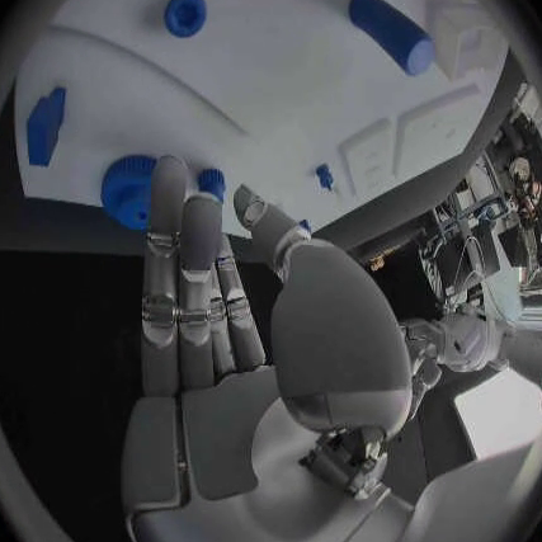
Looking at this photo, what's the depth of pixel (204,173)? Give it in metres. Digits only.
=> 0.115
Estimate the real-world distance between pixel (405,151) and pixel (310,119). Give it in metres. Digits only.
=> 0.144
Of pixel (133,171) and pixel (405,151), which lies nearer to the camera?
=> pixel (133,171)
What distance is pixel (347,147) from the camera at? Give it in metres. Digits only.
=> 0.128
